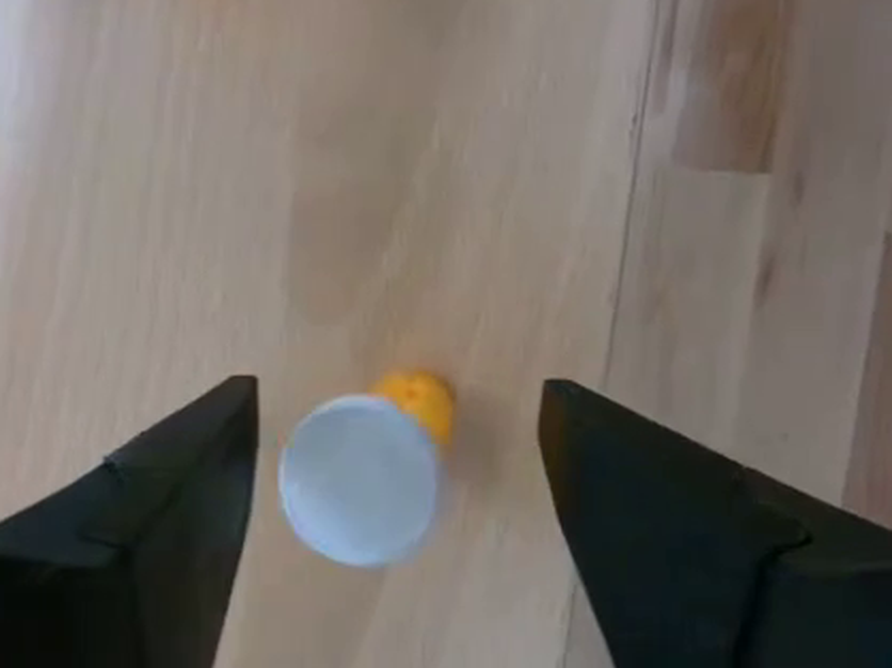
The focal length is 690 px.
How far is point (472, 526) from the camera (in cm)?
16.5
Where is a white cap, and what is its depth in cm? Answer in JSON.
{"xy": [361, 474], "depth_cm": 8.7}
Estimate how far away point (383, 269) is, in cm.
16.7
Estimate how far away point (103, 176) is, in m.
0.183
